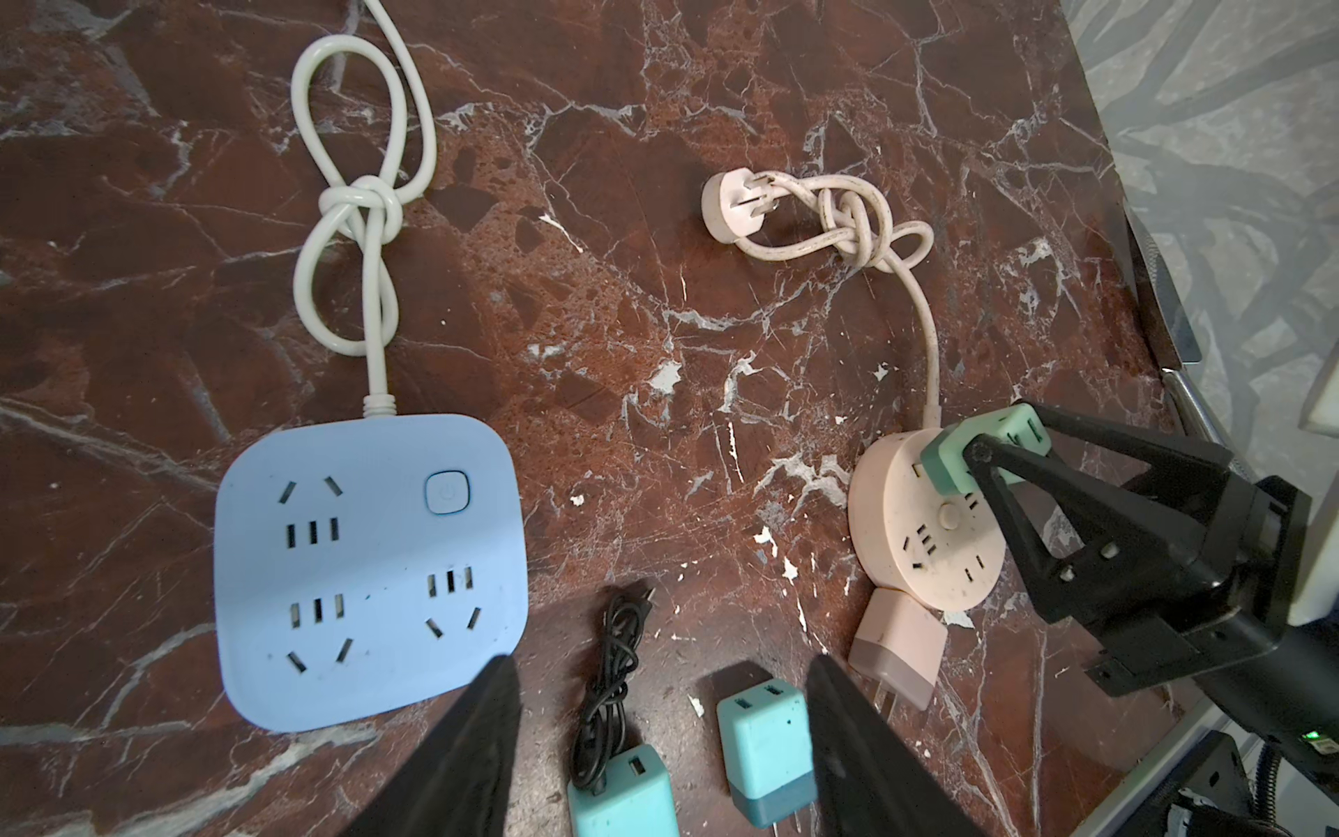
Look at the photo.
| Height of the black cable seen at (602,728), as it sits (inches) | 1.2 |
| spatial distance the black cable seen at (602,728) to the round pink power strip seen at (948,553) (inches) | 8.4 |
